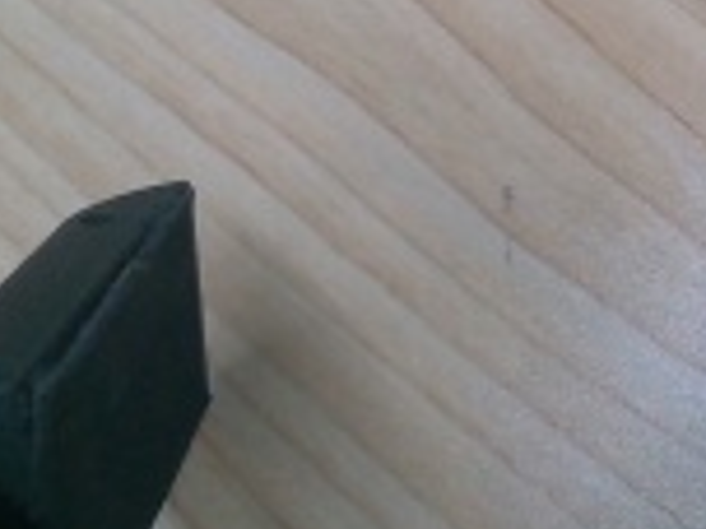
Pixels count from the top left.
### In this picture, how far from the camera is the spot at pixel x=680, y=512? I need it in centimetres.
It's roughly 9.9 centimetres from the lens.

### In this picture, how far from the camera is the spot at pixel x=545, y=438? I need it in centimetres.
It's roughly 10.3 centimetres from the lens.

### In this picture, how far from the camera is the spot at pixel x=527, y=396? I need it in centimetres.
It's roughly 10.5 centimetres from the lens.

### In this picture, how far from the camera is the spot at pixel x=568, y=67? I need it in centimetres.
It's roughly 12.1 centimetres from the lens.

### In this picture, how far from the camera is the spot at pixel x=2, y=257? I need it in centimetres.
It's roughly 11.7 centimetres from the lens.

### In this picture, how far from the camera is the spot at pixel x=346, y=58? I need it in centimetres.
It's roughly 12.5 centimetres from the lens.

